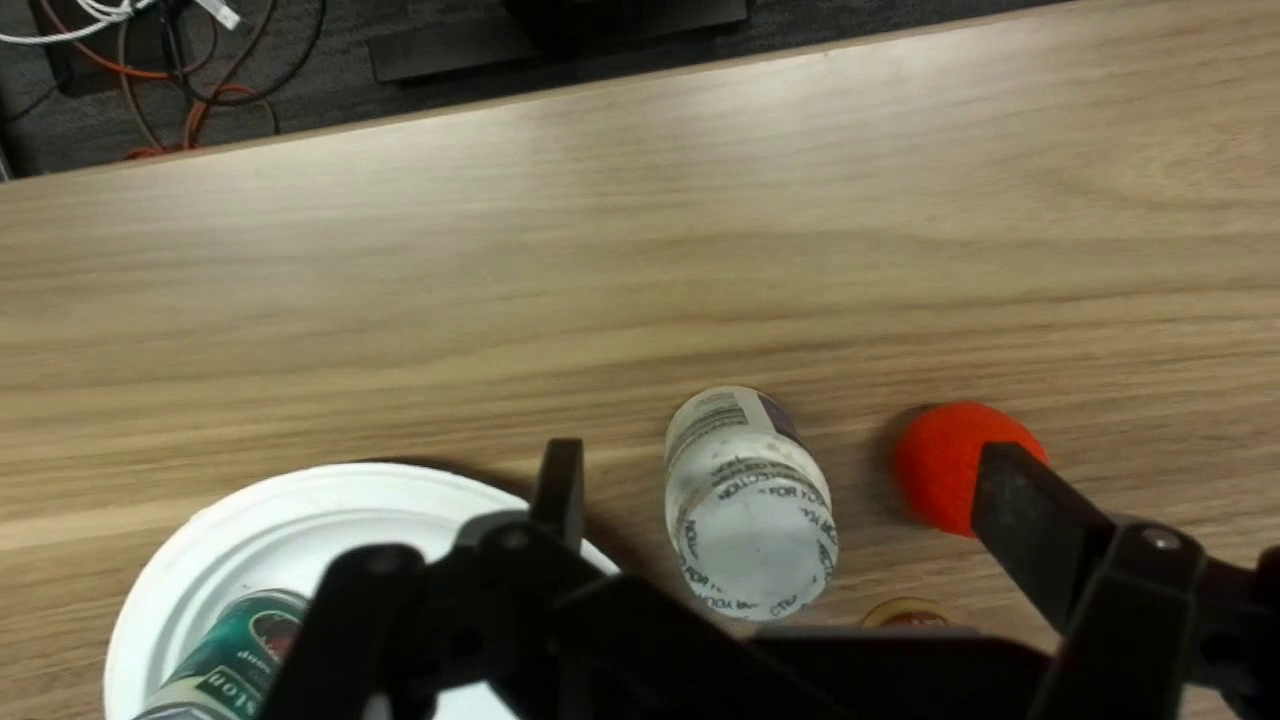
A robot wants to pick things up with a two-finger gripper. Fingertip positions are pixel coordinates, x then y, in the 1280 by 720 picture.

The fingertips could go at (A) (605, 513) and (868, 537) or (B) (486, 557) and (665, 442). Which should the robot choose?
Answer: A

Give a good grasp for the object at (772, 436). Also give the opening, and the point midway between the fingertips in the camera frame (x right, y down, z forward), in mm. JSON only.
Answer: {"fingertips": [[629, 526], [856, 465]], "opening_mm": 67, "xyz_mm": [28, 38, 210]}

